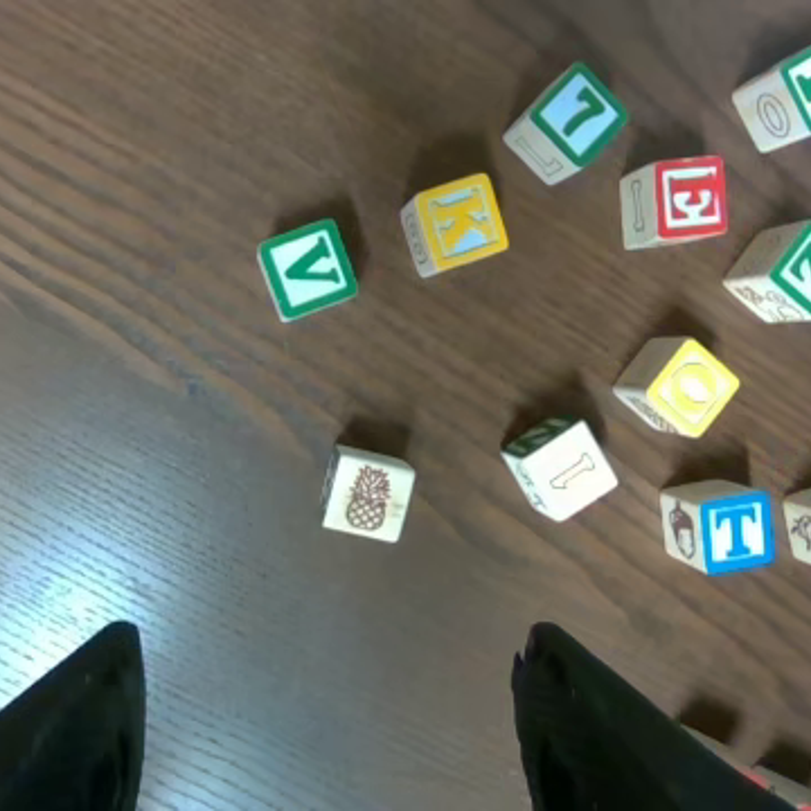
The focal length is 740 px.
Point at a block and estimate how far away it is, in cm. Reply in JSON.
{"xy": [568, 127], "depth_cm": 27.8}
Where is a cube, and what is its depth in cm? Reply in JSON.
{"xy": [798, 100], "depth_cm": 28.6}
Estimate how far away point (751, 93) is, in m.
0.302
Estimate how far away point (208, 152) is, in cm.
29.6
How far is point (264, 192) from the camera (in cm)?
29.9
